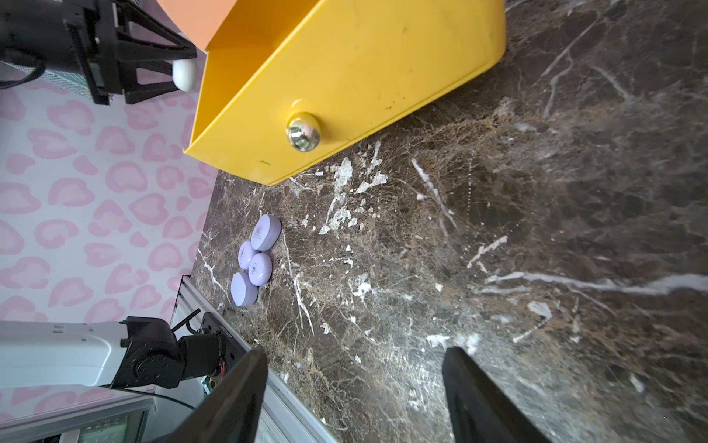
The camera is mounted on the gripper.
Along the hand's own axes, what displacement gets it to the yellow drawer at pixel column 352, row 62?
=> 0.1 centimeters left, 9.9 centimeters up, 8.4 centimeters forward
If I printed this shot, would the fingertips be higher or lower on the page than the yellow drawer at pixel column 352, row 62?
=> lower
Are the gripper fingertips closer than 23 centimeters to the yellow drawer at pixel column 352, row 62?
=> yes
